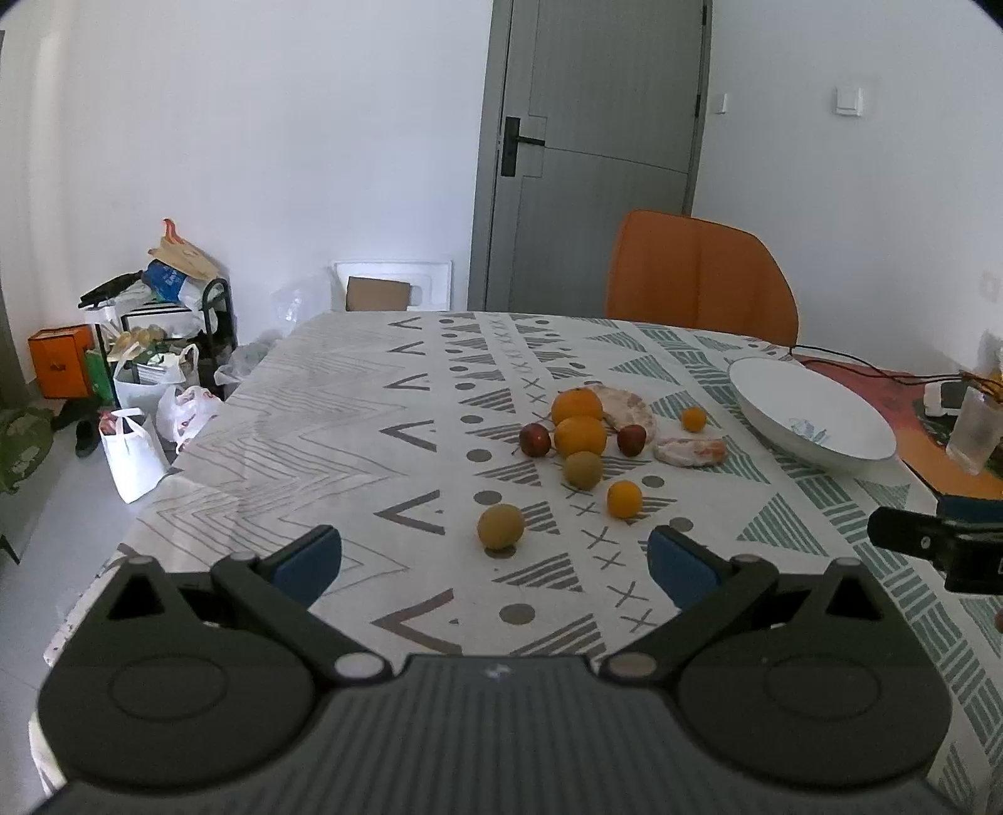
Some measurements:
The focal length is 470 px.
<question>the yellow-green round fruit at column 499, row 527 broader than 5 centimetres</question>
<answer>No</answer>
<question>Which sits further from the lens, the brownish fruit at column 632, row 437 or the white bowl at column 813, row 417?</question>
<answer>The white bowl</answer>
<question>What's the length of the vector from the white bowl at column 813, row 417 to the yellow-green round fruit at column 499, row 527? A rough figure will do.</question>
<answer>Approximately 41 centimetres</answer>
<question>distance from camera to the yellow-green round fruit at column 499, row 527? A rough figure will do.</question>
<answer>Approximately 26 centimetres</answer>
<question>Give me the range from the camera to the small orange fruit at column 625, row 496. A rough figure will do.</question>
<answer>Approximately 29 centimetres</answer>
